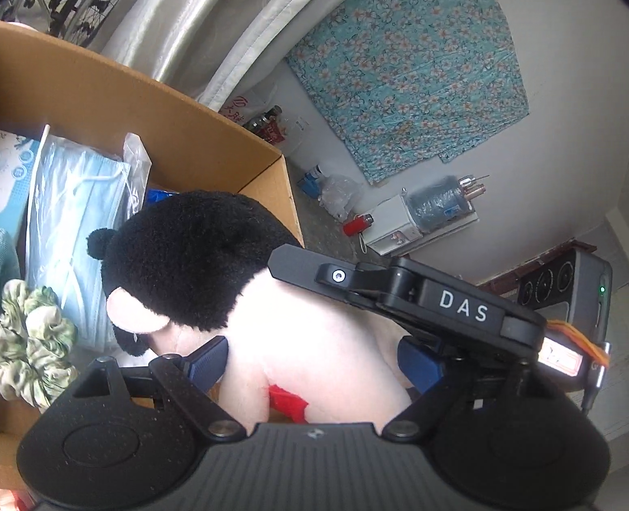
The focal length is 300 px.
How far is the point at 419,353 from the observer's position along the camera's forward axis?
113 mm

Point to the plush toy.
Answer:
(295,337)

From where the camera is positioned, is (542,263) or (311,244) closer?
(311,244)

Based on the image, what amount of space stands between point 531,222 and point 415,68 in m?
2.08

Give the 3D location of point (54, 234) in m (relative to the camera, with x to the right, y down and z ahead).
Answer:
(-0.214, -0.021, 0.181)

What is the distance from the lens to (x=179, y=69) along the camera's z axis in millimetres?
591

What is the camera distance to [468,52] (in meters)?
1.16

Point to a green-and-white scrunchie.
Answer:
(32, 337)

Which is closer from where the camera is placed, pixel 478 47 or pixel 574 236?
pixel 478 47

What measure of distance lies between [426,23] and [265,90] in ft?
2.75

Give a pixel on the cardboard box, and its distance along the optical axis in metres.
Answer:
(158, 110), 0.259 metres

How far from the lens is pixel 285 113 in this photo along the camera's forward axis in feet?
4.82

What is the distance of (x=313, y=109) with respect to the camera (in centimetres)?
146.8

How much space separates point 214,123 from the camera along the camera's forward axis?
0.989 ft

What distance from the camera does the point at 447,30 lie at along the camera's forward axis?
106.4cm

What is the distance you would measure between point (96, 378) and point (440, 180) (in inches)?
85.19

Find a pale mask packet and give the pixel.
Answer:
(7, 175)

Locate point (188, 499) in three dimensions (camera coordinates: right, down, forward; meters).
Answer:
(-0.022, 0.042, 0.036)

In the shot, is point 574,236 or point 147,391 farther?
point 574,236

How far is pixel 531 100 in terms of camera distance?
1351 mm

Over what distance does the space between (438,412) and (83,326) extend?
0.795 feet
